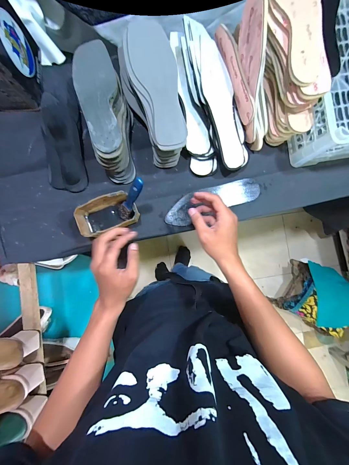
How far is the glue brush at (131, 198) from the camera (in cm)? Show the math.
Edges: (138, 177), (122, 219)
Real size parallel to the image plane ≈ 9.4 cm
Apparent size = √((138 - 122)² + (219 - 177)²) = 45 px
Focal length ≈ 210 px
Distance = focal length × real size / apparent size = 210 × 9.4 / 45 = 43.9 cm
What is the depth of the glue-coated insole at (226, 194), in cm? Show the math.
Edges: (164, 220), (258, 184)
Real size parallel to the image plane ≈ 25.4 cm
Apparent size = √((258 - 164)² + (220 - 184)²) = 101 px
Distance = focal length × real size / apparent size = 210 × 25.4 / 101 = 52.8 cm
